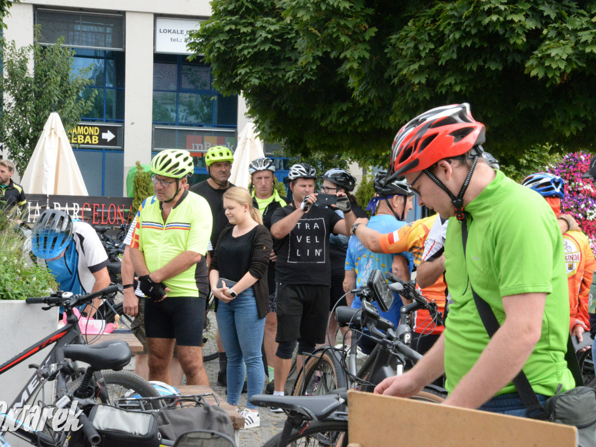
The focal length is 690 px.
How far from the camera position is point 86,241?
205 inches

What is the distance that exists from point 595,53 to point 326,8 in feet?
11.5

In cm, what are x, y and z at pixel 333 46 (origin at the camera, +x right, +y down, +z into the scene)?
(49, -241, 947)

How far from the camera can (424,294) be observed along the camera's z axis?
472cm

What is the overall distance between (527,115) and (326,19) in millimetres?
2963

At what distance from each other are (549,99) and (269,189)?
346cm

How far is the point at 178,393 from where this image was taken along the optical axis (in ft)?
14.6

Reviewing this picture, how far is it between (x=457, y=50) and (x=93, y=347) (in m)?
5.78

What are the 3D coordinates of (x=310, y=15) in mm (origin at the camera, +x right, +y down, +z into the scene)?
(164, -2744, 9147)

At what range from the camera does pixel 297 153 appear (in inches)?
492

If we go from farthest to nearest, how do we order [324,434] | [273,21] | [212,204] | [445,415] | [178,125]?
[178,125] → [273,21] → [212,204] → [324,434] → [445,415]

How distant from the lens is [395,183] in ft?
17.9

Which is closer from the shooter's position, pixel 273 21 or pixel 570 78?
pixel 570 78

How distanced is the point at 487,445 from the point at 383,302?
104 inches

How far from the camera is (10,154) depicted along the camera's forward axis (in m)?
22.2

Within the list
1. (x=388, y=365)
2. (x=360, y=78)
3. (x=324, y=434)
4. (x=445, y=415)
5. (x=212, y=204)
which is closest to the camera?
(x=445, y=415)

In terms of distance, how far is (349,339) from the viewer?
270 inches

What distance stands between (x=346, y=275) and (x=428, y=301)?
2.06 metres

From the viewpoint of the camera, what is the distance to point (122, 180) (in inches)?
1079

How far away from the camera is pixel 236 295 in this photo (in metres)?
5.76

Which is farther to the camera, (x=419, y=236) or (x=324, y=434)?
(x=419, y=236)

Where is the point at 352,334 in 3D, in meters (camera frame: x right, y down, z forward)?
(0.37, 0.75, 4.68)

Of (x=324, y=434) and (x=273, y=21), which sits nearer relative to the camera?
(x=324, y=434)
